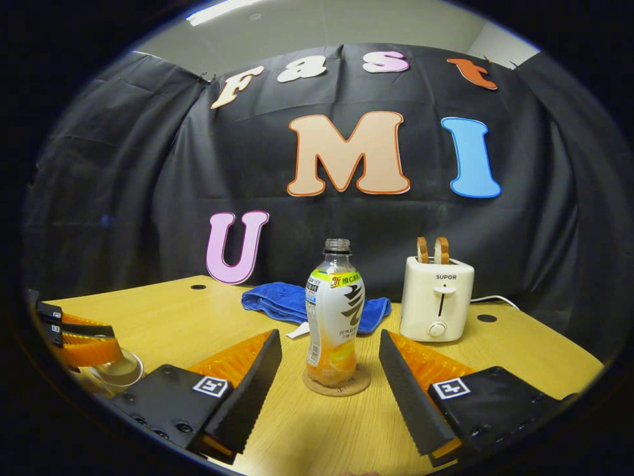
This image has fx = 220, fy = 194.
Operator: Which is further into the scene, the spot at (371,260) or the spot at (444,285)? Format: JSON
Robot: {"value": "spot at (371,260)"}
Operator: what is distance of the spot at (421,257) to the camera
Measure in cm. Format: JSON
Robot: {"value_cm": 38.5}
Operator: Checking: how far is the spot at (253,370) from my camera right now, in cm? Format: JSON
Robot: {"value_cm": 8.7}
